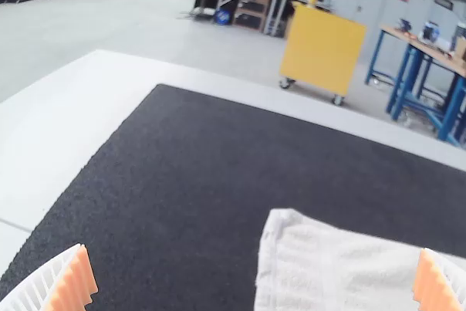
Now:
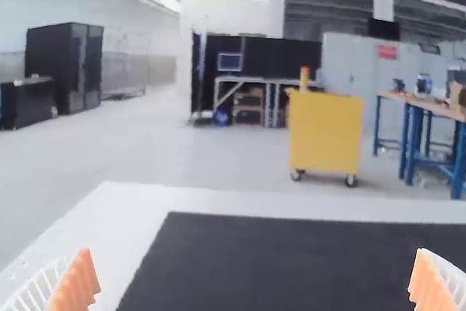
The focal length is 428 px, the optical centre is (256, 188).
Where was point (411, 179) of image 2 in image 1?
[397, 115]
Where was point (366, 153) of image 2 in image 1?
[358, 80]
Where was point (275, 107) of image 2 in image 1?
[277, 17]
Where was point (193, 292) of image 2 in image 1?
[168, 162]
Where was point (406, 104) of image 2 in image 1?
[409, 45]
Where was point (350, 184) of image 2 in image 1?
[337, 104]
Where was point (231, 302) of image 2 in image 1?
[205, 178]
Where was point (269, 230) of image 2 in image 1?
[255, 119]
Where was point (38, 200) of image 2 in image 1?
[27, 69]
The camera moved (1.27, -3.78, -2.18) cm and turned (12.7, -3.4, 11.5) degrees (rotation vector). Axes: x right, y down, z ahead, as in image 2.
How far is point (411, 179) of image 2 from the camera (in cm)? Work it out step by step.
Match in image 1: (397, 115)
Lens distortion: too large to triangulate
Estimated depth ~ 414.7 cm
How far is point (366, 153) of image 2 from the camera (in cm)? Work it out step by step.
Match in image 1: (358, 80)
Lens distortion: too large to triangulate
Estimated depth ~ 538.0 cm
